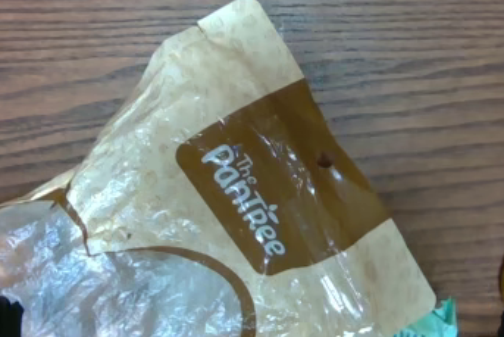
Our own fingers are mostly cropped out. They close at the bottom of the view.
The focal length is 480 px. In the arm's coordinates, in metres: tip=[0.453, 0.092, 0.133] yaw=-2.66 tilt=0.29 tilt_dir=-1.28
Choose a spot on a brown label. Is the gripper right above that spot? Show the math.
Brown label: at (274, 175)
Where the gripper would land: (258, 200)
Error right in the picture ≈ 0.006 m
Error up in the picture ≈ 0.010 m
Picture right, in the arm's axes = (cos(yaw), sin(yaw)) = (cos(-2.66), sin(-2.66)) = (-0.886, -0.463)
Picture up, in the arm's axes = (-sin(yaw), cos(yaw)) = (0.463, -0.886)
Move = error right × picture right + error up × picture up = 0.006 × (-0.886, -0.463) + 0.010 × (0.463, -0.886) = (-0.001, -0.012) m
New position = tip + move = (0.453, 0.092) + (-0.001, -0.012) = (0.452, 0.080) m
Length of the move = √((-0.001)² + (-0.012)²) = 0.012 m
Lined up (within 0.02 m)? 0.012 < 0.02, so yes
